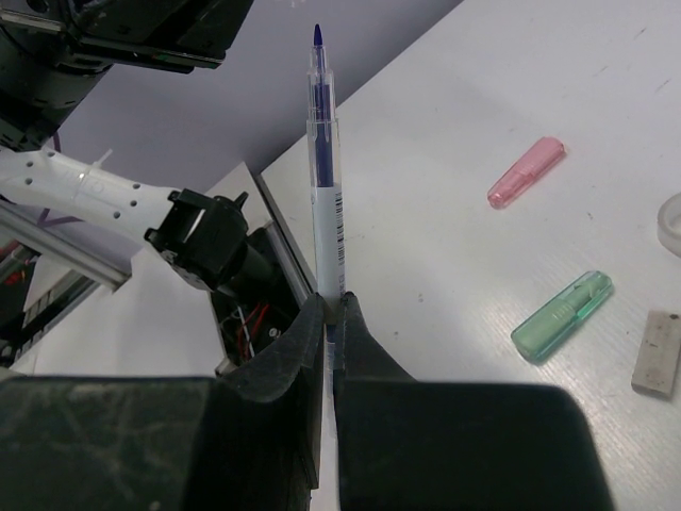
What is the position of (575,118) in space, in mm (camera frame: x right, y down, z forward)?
(223, -132, 410)

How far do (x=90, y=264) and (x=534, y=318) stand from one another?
0.679 metres

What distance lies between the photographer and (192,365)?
0.507m

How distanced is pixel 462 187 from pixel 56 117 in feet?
1.154

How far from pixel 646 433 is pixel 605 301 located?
0.092 meters

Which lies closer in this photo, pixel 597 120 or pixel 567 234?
pixel 567 234

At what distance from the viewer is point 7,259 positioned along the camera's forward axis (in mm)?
1064

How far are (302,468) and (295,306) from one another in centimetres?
40.1

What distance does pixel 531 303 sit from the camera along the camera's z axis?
334mm

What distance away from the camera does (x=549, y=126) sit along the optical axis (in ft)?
1.381

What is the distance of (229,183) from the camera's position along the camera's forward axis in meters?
0.698

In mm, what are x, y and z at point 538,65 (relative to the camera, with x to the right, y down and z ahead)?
(218, -215, 476)

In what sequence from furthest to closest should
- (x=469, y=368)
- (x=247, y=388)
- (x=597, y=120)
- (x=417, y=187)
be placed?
(x=417, y=187)
(x=597, y=120)
(x=469, y=368)
(x=247, y=388)

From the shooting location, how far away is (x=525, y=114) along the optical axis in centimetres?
44.7

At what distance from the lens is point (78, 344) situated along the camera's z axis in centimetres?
68.3

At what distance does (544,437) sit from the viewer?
0.032 meters

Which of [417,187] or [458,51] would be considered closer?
[417,187]

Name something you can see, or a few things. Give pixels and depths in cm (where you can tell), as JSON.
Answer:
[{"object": "blue pen", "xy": [325, 181], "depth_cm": 12.7}, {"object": "mint-green stub", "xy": [560, 315], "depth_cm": 30.5}, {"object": "grey block", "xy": [655, 352], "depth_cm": 26.4}, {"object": "white tape ring", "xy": [673, 219]}, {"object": "short pink stub", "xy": [526, 172], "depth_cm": 39.3}]
